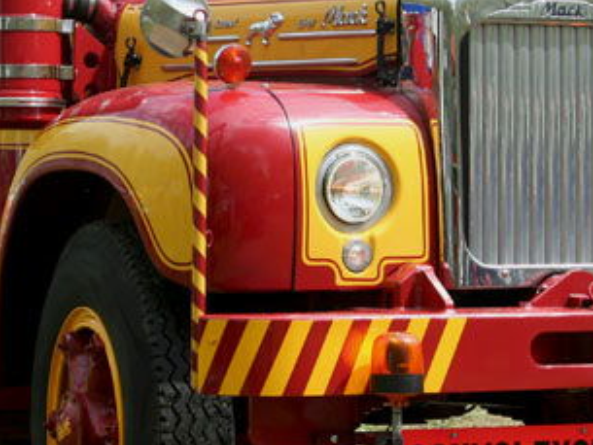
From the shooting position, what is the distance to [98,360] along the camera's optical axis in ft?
17.4

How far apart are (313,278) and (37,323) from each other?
1370mm

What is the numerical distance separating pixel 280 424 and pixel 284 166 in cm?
65

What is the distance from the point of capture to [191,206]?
15.8 feet

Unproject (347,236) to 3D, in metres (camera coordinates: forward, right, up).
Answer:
(4.95, 0.13, -0.03)

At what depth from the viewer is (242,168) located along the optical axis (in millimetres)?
4828

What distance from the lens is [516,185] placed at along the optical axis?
17.3 feet

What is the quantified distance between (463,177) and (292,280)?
597mm

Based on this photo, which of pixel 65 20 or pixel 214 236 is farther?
pixel 65 20

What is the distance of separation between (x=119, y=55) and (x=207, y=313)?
1.70m

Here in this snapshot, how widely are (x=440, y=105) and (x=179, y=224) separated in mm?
797

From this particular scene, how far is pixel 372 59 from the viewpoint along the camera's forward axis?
18.1ft

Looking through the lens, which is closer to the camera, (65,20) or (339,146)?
(339,146)

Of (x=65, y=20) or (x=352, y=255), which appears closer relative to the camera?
(x=352, y=255)

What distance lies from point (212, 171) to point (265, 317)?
403 millimetres

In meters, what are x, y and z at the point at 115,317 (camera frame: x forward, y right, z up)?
(5.11, -0.47, -0.25)

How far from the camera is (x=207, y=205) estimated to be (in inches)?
189

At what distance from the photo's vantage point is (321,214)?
4913 mm

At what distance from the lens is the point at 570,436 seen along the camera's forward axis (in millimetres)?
5077

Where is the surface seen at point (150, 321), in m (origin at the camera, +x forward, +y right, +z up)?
(4.99, -0.37, -0.25)

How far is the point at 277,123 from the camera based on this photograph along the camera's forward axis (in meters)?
4.90
